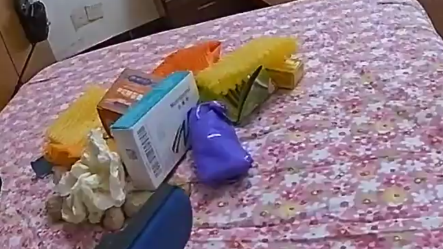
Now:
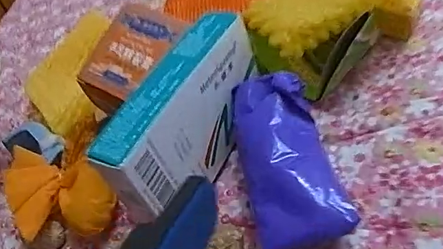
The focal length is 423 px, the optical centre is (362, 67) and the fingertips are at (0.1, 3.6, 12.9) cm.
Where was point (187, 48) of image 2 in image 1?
[163, 86]
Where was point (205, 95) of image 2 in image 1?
[172, 109]
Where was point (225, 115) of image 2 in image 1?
[183, 127]
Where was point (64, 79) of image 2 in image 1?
[76, 124]
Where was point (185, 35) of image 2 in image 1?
[161, 82]
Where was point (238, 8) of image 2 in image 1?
[191, 69]
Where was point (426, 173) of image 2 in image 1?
[293, 146]
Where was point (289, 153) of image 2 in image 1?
[218, 134]
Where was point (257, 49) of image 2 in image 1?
[202, 92]
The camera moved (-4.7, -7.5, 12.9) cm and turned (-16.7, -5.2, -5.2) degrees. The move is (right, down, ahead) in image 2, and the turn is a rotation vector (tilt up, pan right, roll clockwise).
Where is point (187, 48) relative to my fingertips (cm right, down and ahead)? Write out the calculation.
Match in image 1: (163, 86)
Lens distortion: noticeable, but triangulation still works here
Without the rotation = (163, 86) rotated by (16.7, 5.2, 5.2) degrees = (207, -54)
Parallax in y = -54 − 48 = -102 px
Pixels from centre = -54 − 67 = -121 px
Depth = (focal length × move down − pixels from centre × move ahead) ÷ parallax = (423 × (-7.5) − (-121) × 12.9) ÷ (-102) = (-3172.5 − (-1560.9)) ÷ (-102) = -1611.6 ÷ (-102) = 15.8 cm
Right of the camera ≈ -7.0 cm
Down from the camera ≈ -0.8 cm
Offset = (right, down, depth) − fingertips = (-7.0, -0.8, 15.8) − (0.1, 3.6, 12.9) = (-7.1, -4.4, 2.9) cm
Between the fingers? no
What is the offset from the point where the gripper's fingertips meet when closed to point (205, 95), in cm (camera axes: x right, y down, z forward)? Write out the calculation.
Match in image 1: (172, 109)
Lens distortion: noticeable, but triangulation still works here
Without the rotation = (172, 109) rotated by (16.7, 5.2, 5.2) degrees = (216, -30)
Parallax in y = -30 − 95 = -125 px
Pixels from centre = -30 − 67 = -97 px
Depth = (focal length × move down − pixels from centre × move ahead) ÷ parallax = (423 × (-7.5) − (-97) × 12.9) ÷ (-125) = (-3172.5 − (-1251.3)) ÷ (-125) = -1921.2 ÷ (-125) = 15.4 cm
Right of the camera ≈ -6.1 cm
Down from the camera ≈ 1.1 cm
Offset = (right, down, depth) − fingertips = (-6.1, 1.1, 15.4) − (0.1, 3.6, 12.9) = (-6.2, -2.5, 2.5) cm
Between the fingers? no
